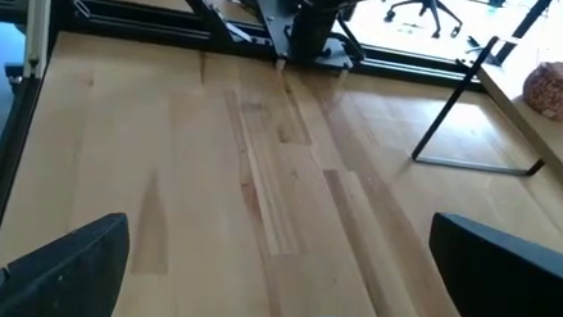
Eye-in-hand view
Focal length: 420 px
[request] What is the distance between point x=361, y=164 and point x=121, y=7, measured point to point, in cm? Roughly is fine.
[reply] 40 cm
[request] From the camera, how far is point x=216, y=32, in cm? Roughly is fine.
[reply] 59 cm
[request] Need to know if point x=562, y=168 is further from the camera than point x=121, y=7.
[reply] no
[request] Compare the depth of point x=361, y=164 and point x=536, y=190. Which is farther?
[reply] point x=536, y=190
